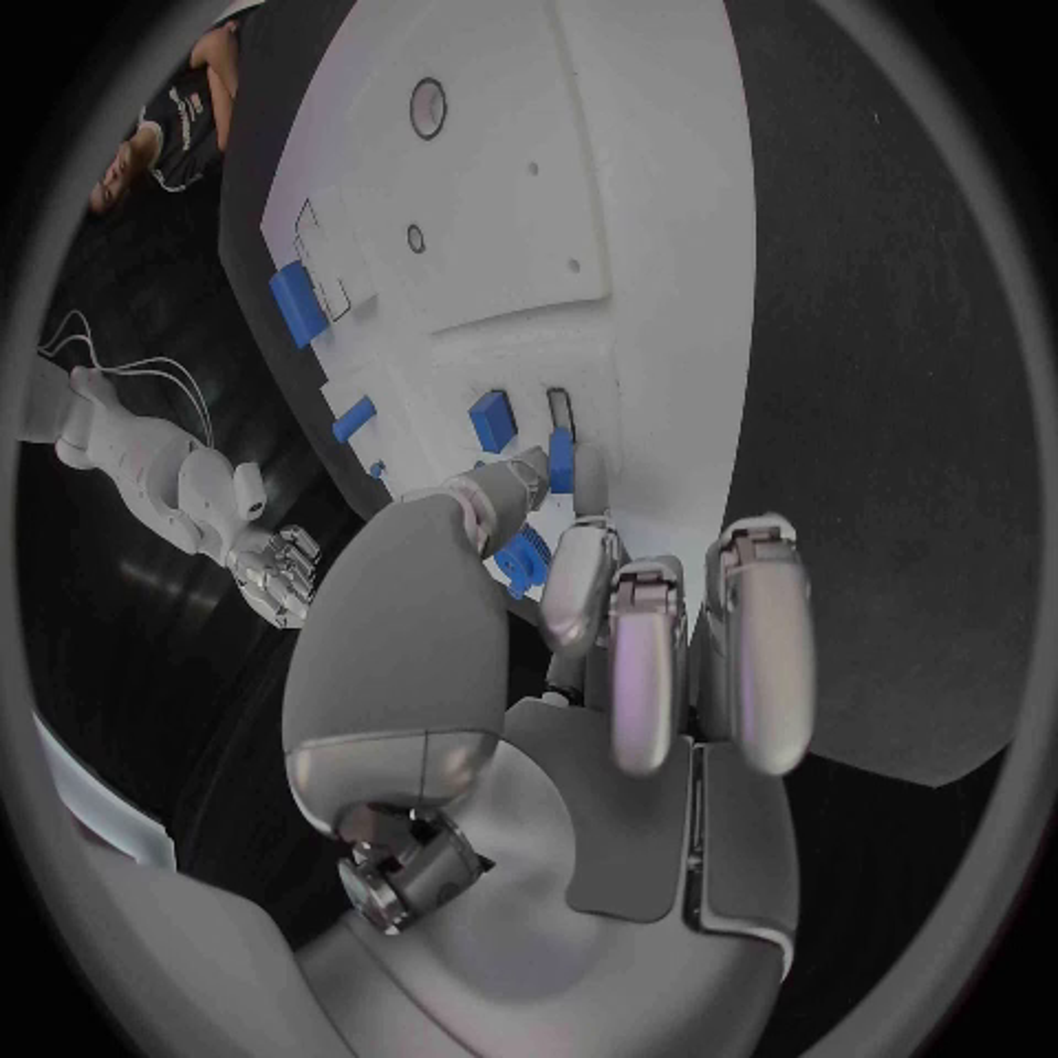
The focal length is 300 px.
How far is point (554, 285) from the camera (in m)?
0.098
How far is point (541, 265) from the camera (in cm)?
9.5
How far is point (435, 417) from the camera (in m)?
0.209
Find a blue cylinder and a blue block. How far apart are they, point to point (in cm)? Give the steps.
Blue cylinder: pixel (362, 408), depth: about 21.6 cm
Blue block: pixel (494, 419), depth: about 14.5 cm
Gap in the image plane: about 12.8 cm
Depth gap = 21.6 - 14.5 = 7.1 cm
Distance = sqrt(gap in the image plane^2 + depth gap^2) = sqrt(12.8^2 + 7.1^2) = 14.6 cm
